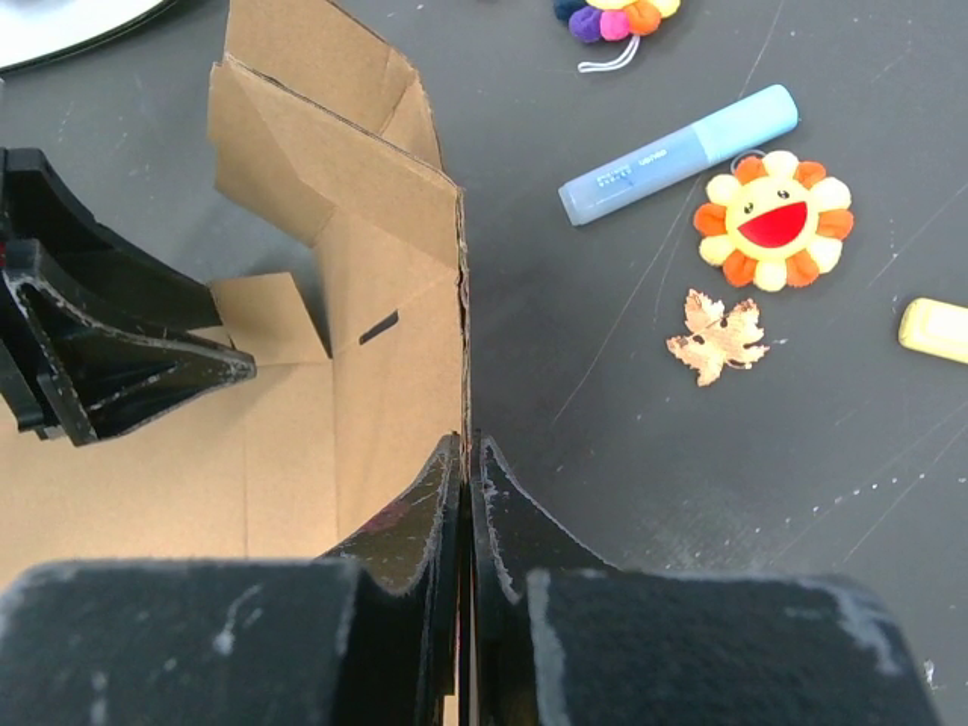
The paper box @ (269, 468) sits 13.2 in from the camera.
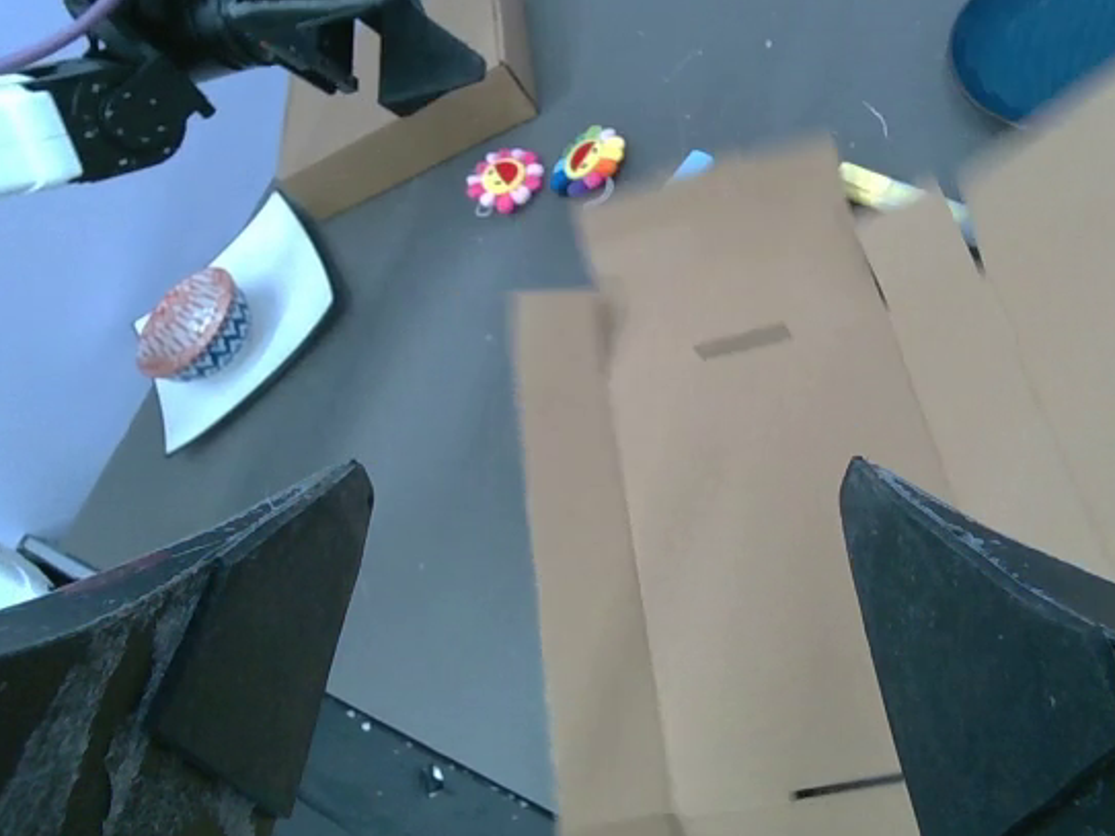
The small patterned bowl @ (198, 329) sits 28.3 in from the camera.
